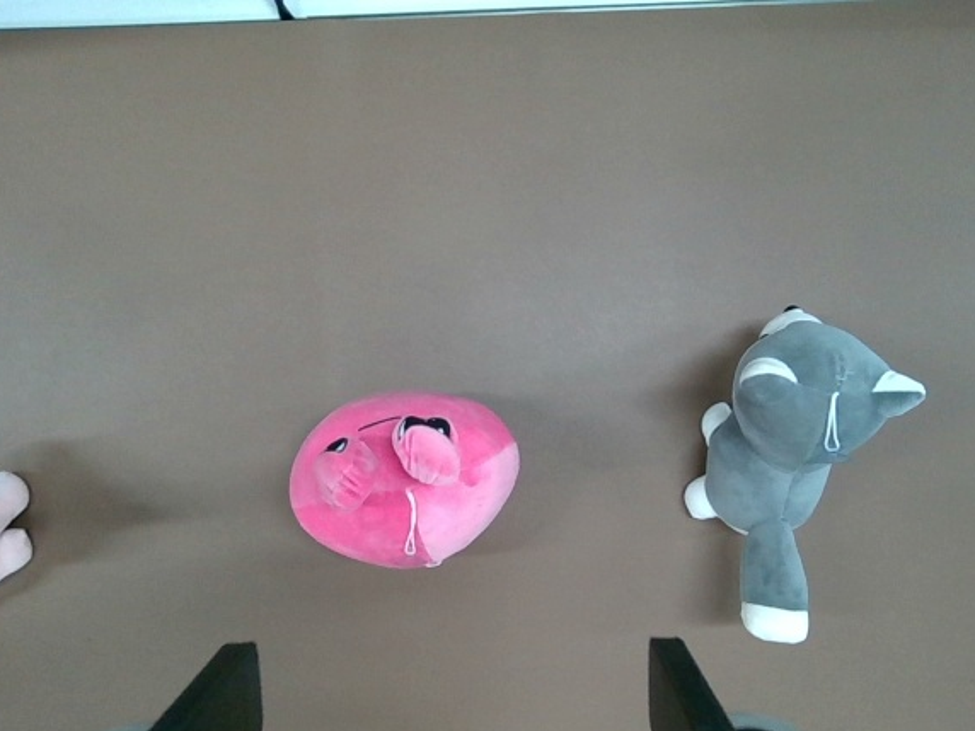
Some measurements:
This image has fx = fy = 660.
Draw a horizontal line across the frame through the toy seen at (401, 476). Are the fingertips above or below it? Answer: below
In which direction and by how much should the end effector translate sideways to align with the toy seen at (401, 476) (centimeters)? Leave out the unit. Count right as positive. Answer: -5.6
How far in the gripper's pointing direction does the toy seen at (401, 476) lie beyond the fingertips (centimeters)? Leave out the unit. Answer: 31.2
